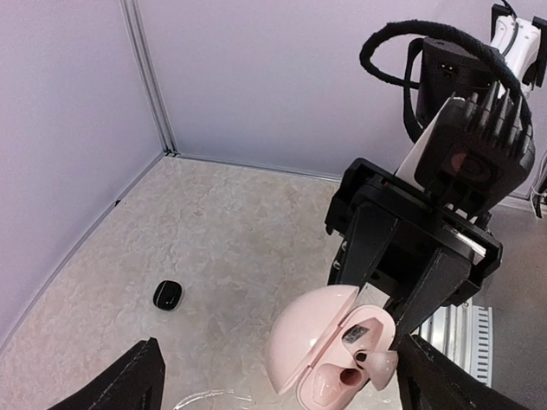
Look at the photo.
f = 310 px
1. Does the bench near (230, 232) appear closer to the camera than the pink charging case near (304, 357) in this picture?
No
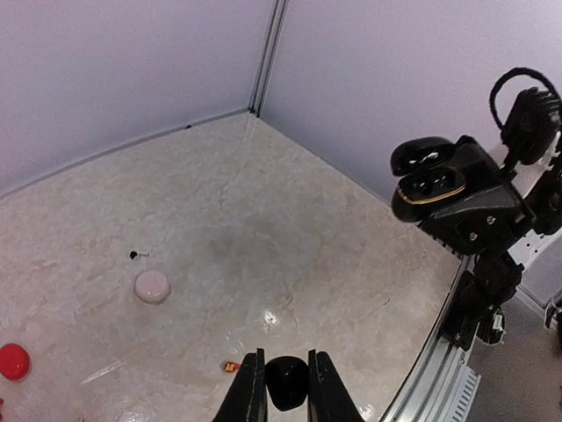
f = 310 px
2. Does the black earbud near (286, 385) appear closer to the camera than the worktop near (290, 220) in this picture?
Yes
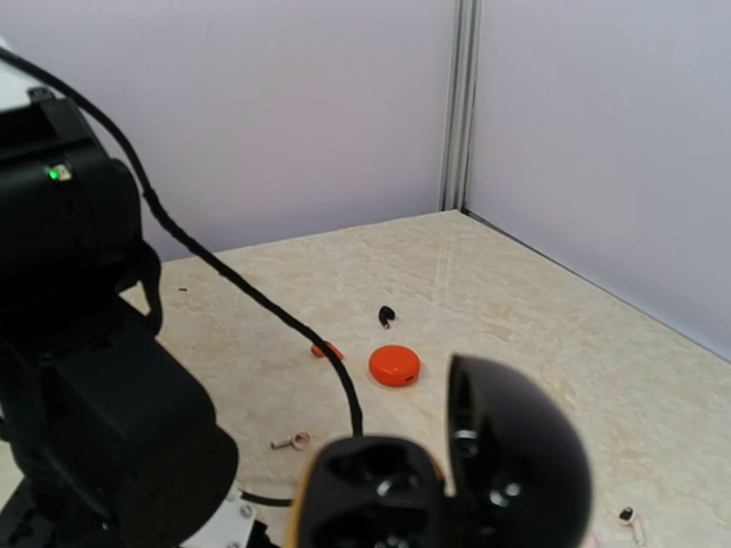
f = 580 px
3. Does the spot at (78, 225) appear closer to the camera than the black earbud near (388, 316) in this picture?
Yes
